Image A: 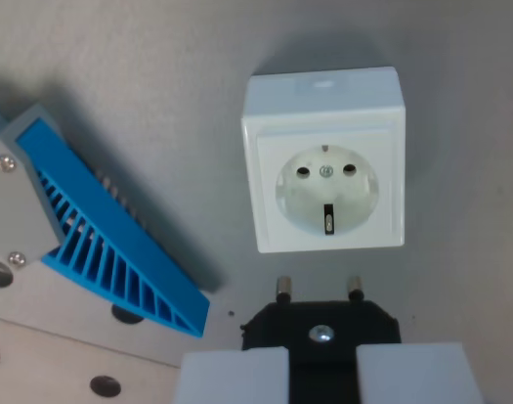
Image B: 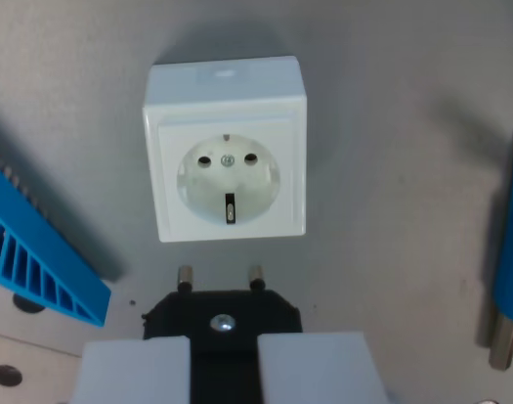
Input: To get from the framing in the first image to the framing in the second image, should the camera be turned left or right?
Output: right
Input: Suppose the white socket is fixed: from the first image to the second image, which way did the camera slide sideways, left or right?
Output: right
